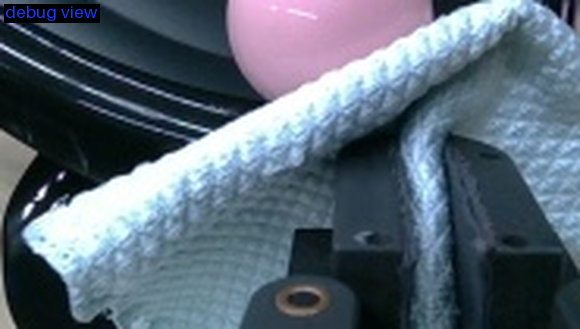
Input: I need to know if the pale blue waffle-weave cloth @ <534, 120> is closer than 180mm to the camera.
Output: Yep.
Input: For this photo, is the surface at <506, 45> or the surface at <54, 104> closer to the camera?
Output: The surface at <506, 45>.
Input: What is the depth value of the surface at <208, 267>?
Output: 101mm.
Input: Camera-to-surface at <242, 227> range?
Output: 99mm.
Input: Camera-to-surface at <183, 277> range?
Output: 101mm.
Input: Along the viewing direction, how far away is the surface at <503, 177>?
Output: 86mm.
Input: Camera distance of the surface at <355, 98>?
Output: 91mm.
